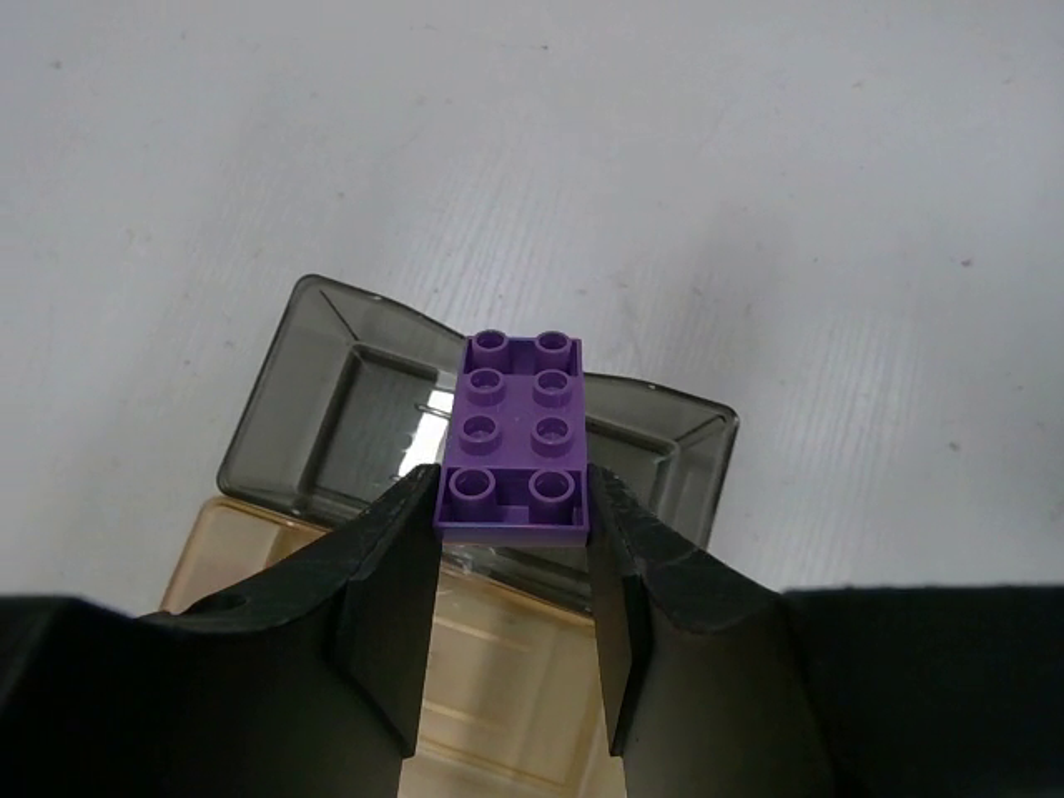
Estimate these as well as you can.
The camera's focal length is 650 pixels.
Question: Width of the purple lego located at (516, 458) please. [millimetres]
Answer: roughly 31 mm

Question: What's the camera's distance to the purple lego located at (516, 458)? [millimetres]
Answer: Depth: 143 mm.

